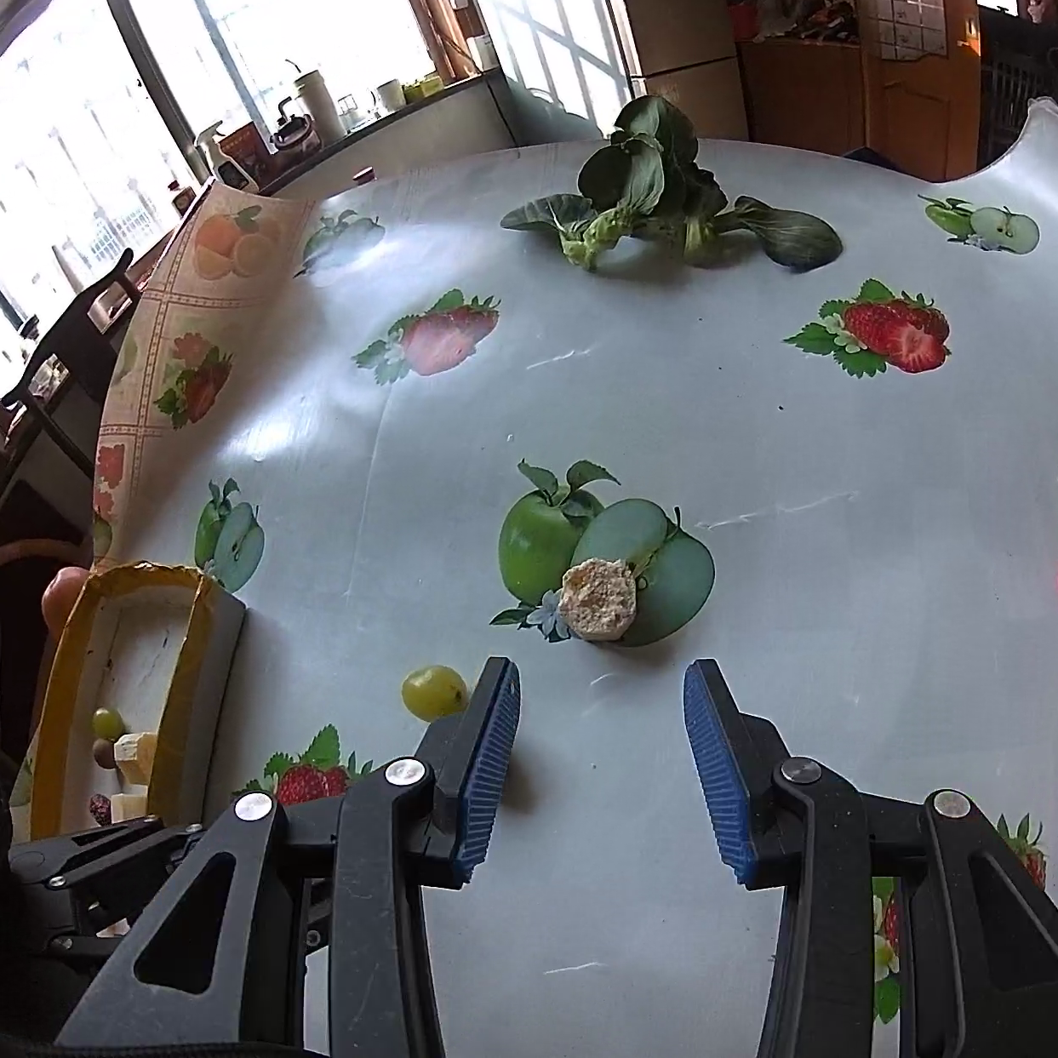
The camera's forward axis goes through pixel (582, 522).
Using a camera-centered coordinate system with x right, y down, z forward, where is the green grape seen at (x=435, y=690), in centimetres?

-6.1, 5.8, 18.6

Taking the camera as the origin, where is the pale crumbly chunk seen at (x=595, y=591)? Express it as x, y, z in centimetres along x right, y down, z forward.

-0.1, 1.9, 19.1

